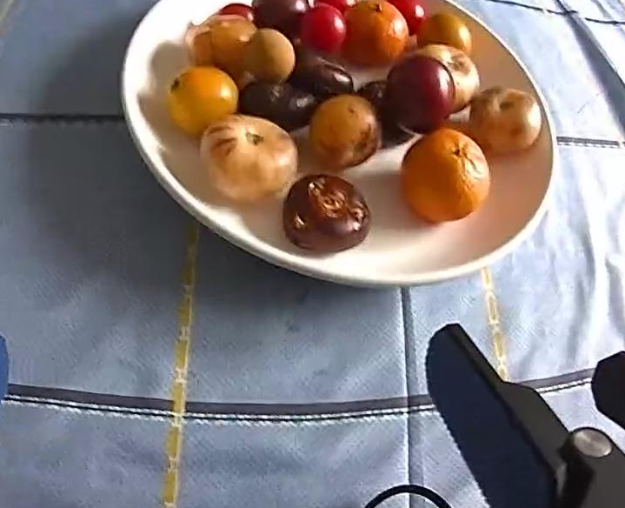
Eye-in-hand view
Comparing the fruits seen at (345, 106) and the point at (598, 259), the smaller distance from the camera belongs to the fruits seen at (345, 106).
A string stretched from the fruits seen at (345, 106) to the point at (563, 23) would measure 0.318 metres.
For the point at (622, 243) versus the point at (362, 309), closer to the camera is the point at (362, 309).
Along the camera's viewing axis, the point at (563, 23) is 0.431 metres out.
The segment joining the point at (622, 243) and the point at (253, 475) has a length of 0.266 metres.
